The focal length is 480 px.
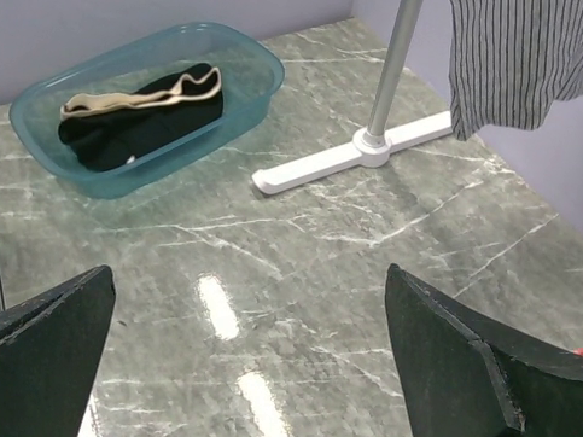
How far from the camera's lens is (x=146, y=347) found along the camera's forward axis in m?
0.513

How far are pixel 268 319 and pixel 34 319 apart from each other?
1.507 feet

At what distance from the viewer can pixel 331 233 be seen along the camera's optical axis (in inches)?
24.61

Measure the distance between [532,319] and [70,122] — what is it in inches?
25.87

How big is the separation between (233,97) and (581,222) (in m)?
0.528

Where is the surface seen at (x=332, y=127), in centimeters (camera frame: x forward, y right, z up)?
(74.8, 6.3, 14.2)

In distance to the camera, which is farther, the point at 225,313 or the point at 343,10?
the point at 343,10

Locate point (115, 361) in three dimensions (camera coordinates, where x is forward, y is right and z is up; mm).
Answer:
(501, -191, -155)

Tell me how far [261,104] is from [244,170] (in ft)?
0.316

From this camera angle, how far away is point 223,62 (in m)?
0.767

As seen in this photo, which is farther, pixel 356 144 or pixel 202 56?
pixel 202 56

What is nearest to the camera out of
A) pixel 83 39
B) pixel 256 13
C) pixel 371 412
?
pixel 371 412

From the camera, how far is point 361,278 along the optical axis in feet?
1.929

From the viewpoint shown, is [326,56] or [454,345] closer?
[454,345]

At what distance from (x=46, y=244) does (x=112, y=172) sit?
12.7cm

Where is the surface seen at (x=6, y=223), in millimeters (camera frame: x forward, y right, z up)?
(599, -374, -7)

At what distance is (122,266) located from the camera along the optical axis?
57.3cm

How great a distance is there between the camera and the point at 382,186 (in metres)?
0.681

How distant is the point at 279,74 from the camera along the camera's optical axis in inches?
26.22

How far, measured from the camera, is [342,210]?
64.9 cm

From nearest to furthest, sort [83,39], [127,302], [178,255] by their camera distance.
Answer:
1. [127,302]
2. [178,255]
3. [83,39]

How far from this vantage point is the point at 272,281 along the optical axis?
1.887 feet

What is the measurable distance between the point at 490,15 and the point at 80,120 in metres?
0.536
